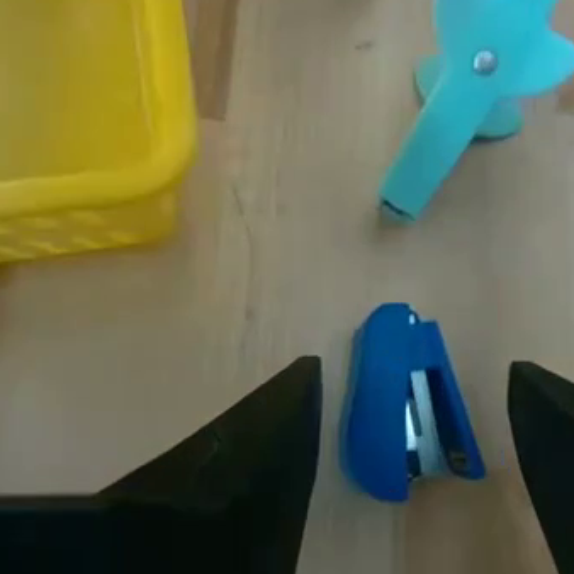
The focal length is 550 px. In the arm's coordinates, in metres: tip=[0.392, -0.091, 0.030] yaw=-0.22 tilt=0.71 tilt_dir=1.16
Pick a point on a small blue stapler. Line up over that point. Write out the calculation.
Small blue stapler: pixel (406, 399)
Where the gripper would land: (413, 384)
Gap right in the picture: about 0.000 m
Gap up in the picture: about -0.003 m
Picture right, in the arm's axes = (cos(yaw), sin(yaw)) = (cos(-0.22), sin(-0.22)) = (0.976, -0.218)
Picture up, in the arm's axes = (-sin(yaw), cos(yaw)) = (0.218, 0.976)
Move = gap right * picture right + gap up * picture up = 0.000 * (0.976, -0.218) + (-0.003) * (0.218, 0.976) = (-0.001, -0.003) m
Goal = tip + move = (0.392, -0.091) + (-0.001, -0.003) = (0.391, -0.094) m
Distance to move = sqrt((-0.001)^2 + (-0.003)^2) = 0.003 m
Lined up before moving (within 0.02 m)? 0.003 < 0.02, so yes
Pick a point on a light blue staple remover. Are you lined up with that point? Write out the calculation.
Light blue staple remover: pixel (474, 80)
Where the gripper would land: (413, 384)
Gap right in the picture: about 0.009 m
Gap up in the picture: about 0.058 m
Picture right, in the arm's axes = (cos(yaw), sin(yaw)) = (cos(-0.22), sin(-0.22)) = (0.976, -0.218)
Picture up, in the arm's axes = (-sin(yaw), cos(yaw)) = (0.218, 0.976)
Move = gap right * picture right + gap up * picture up = 0.009 * (0.976, -0.218) + 0.058 * (0.218, 0.976) = (0.021, 0.055) m
Goal = tip + move = (0.392, -0.091) + (0.021, 0.055) = (0.413, -0.036) m
Distance to move = sqrt(0.021^2 + 0.055^2) = 0.059 m
Lined up (within 0.02 m)? 0.059 >= 0.02, so no
